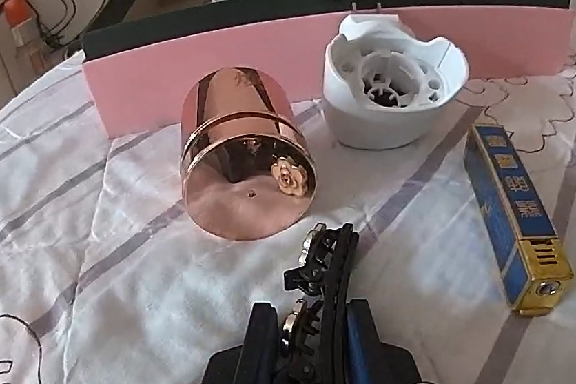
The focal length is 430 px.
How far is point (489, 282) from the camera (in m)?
0.125
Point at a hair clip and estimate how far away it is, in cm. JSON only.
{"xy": [326, 340], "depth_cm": 10.5}
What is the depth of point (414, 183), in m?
0.162
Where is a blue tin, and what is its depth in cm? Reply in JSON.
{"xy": [519, 212], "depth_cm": 12.3}
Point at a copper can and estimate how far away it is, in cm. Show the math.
Position in the image: (247, 160)
Opposite edges: (182, 154), (309, 154)
Apparent span = 309 - 182 = 127 px
Actual span ≈ 4.1 cm
Depth = focal length × actual span / apparent span = 430 × 4.1 / 127 = 13.9 cm
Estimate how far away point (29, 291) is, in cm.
13.1
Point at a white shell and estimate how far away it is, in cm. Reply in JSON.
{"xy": [392, 85], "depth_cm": 16.9}
